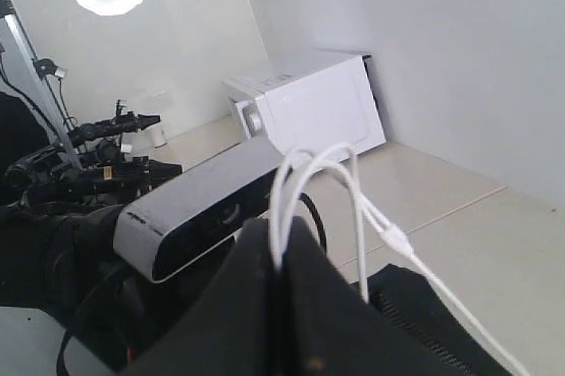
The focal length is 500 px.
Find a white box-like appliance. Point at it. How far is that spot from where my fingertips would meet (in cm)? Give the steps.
Where the fingertips would meet: at (273, 255), depth ~ 12.0 cm
White box-like appliance: at (307, 99), depth ~ 125.0 cm
Ahead = object depth - fingertip depth = 125.0 - 12.0 = 113.0 cm
Right of the fingertips ~ 10.0 cm
Down from the fingertips ~ -7.2 cm
Distance = sqrt(ahead**2 + right**2 + down**2) = sqrt(113.0**2 + 10.0**2 + (-7.2)**2) = 113.7 cm
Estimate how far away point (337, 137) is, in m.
1.28
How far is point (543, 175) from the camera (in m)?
0.86
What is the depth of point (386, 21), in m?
1.16
